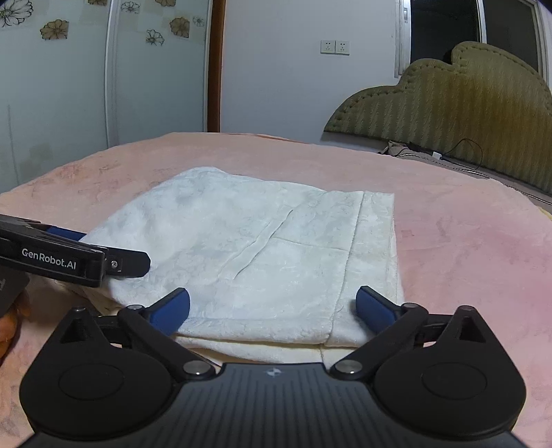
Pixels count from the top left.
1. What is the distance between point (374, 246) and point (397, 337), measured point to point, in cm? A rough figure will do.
Looks like 14 cm.
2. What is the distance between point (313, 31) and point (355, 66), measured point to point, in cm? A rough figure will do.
Looks like 35 cm.
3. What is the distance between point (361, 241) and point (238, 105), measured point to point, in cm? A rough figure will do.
Looks like 165 cm.
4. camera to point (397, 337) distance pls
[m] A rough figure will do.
It's 0.07 m away.
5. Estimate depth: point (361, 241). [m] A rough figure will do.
Maybe 0.20 m.
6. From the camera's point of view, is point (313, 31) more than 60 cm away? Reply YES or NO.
YES
